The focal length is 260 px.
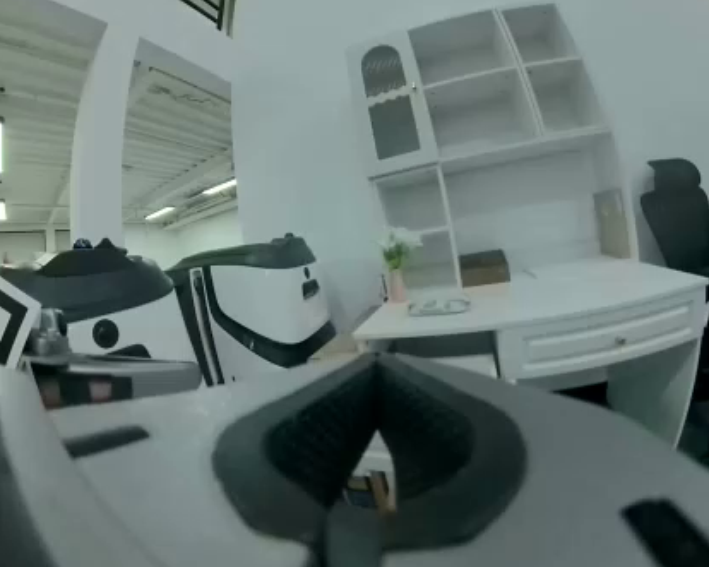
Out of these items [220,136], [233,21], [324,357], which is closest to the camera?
[324,357]

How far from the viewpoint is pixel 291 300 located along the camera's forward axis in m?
0.983

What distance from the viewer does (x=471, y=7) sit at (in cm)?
75.7

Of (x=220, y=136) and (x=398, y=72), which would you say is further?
(x=220, y=136)

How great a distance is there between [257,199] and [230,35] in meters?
1.466

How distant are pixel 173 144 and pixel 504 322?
332.1 cm

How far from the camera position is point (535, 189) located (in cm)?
91.4

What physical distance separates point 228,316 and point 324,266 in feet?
2.003

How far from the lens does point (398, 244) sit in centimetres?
87.3

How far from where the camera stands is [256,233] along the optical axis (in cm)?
155.9

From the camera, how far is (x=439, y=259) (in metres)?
1.163

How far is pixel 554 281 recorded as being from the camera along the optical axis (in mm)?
730

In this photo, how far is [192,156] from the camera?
2.687 m

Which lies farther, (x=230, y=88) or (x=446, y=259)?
(x=230, y=88)

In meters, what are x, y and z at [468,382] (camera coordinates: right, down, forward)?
(0.038, 0.036, 0.084)

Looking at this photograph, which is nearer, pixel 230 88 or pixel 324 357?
pixel 324 357

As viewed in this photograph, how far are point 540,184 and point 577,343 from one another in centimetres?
76.1

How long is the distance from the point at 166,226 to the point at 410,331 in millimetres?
5543

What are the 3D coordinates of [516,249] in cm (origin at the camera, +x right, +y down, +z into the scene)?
(71.8, -13.2, 101.2)

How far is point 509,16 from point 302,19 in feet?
4.146

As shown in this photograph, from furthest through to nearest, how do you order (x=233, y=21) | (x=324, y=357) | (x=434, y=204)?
(x=233, y=21), (x=434, y=204), (x=324, y=357)

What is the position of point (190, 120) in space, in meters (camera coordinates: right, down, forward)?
(-1.598, -1.434, 1.957)

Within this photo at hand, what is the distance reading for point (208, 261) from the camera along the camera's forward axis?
0.923m
